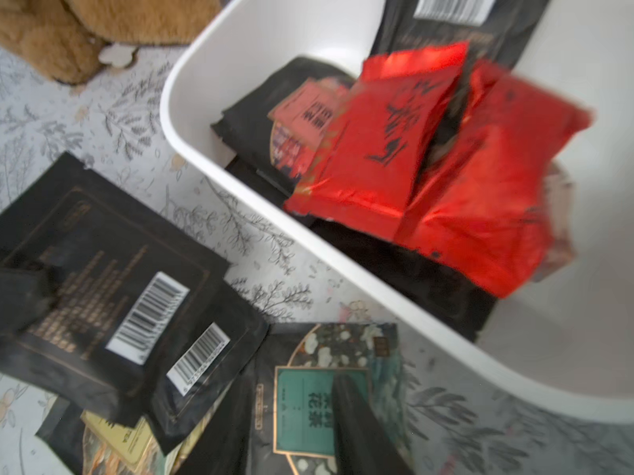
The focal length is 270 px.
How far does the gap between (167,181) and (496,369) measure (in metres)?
0.225

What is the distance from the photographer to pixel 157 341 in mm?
113

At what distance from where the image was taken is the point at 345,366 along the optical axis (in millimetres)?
144

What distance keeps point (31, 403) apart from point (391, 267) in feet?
0.796

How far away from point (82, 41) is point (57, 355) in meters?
0.285

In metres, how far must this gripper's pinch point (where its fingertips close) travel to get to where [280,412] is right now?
0.058

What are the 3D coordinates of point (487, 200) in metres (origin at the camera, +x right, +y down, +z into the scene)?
(0.063, -0.013, 0.107)

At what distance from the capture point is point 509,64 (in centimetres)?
14.2

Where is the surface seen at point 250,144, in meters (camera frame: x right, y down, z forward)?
(-0.041, -0.052, 0.158)

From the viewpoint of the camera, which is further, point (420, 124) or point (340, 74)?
point (340, 74)

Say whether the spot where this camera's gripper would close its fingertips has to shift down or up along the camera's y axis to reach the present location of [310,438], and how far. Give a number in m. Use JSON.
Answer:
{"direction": "down", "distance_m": 0.043}

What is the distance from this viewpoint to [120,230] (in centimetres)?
11.2

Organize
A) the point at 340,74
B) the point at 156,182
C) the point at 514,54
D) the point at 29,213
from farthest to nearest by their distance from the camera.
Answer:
the point at 156,182
the point at 340,74
the point at 514,54
the point at 29,213

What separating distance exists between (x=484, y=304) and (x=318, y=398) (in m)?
0.091

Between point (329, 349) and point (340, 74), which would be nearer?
point (329, 349)

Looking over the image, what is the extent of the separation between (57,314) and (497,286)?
0.178 metres

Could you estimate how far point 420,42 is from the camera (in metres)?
0.156

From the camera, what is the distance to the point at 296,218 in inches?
5.85

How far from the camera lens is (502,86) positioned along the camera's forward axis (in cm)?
11.1

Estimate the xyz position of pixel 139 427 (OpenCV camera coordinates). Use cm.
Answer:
(-9.9, 9.8, 13.8)

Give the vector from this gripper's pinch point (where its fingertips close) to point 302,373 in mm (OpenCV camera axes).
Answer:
(1, 18, 50)

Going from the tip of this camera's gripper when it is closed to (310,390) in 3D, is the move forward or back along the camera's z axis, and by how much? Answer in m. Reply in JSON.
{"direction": "forward", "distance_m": 0.046}

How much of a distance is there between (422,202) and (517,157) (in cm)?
3.4

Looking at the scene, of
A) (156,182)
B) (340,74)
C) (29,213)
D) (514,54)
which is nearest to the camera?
(29,213)

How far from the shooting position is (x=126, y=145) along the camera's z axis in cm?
22.1

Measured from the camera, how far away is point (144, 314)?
11.1 centimetres
